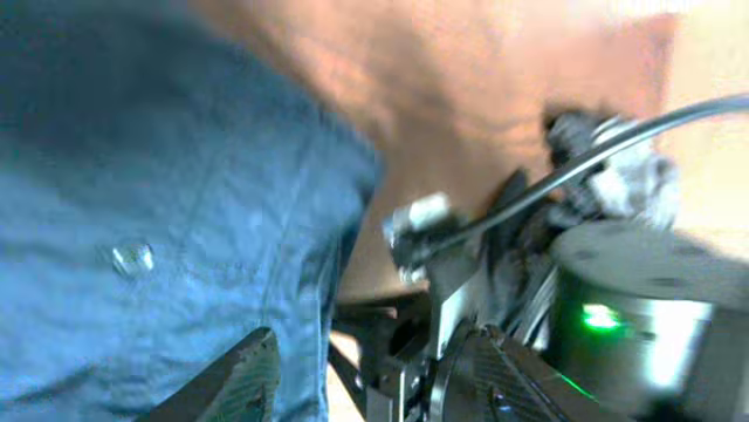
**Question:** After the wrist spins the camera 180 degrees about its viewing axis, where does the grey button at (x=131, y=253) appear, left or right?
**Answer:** right

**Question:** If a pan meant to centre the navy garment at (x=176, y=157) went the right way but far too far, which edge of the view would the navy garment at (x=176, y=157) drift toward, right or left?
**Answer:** right

